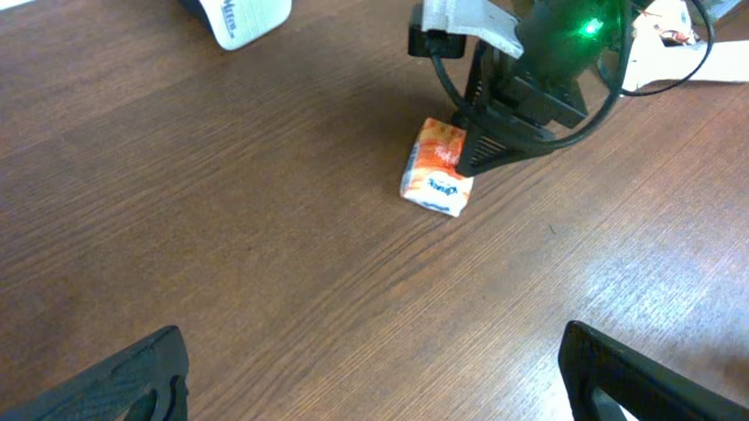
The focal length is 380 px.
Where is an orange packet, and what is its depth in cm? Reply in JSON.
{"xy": [435, 187], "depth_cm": 31.8}
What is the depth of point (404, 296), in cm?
30.4
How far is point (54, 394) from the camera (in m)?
0.063
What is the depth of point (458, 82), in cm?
40.1
